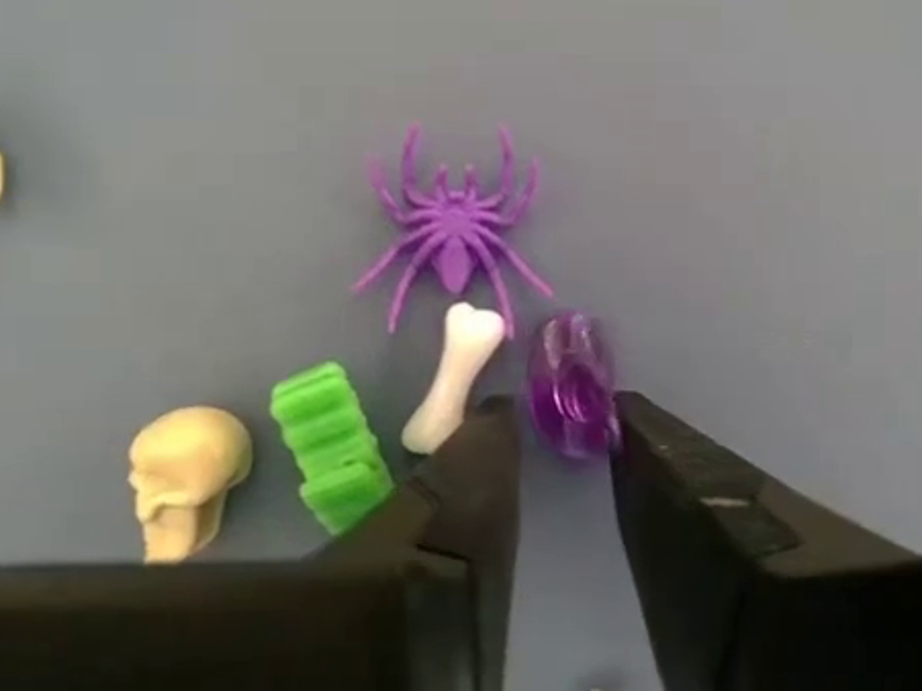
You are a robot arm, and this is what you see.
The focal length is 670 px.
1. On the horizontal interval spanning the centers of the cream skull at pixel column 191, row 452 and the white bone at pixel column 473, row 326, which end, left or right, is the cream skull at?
left
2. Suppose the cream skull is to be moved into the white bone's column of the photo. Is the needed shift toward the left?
no
